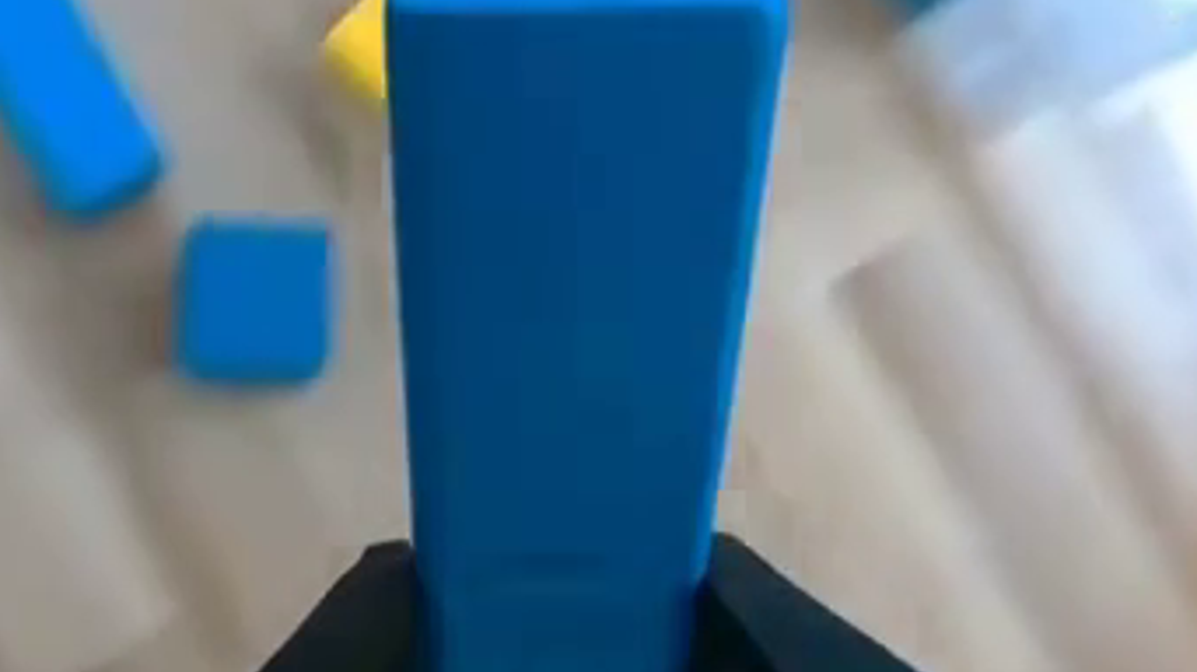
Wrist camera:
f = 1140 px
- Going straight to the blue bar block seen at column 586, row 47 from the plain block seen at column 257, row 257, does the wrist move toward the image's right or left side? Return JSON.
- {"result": "right"}
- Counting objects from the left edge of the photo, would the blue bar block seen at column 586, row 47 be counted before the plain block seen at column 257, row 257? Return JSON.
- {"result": "no"}
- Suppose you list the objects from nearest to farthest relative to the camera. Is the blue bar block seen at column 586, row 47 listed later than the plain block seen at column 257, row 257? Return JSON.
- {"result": "no"}
